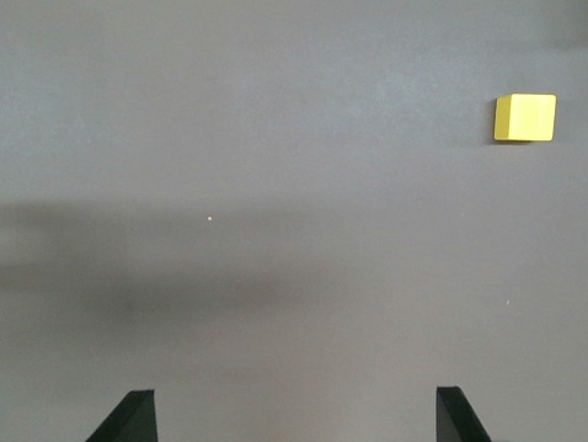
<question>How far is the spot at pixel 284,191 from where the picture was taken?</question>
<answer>58.7 cm</answer>
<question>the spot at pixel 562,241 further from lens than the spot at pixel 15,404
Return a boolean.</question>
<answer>False</answer>
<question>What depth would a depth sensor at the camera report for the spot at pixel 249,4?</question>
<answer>55.6 cm</answer>
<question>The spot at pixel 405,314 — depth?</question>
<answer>59.9 cm</answer>
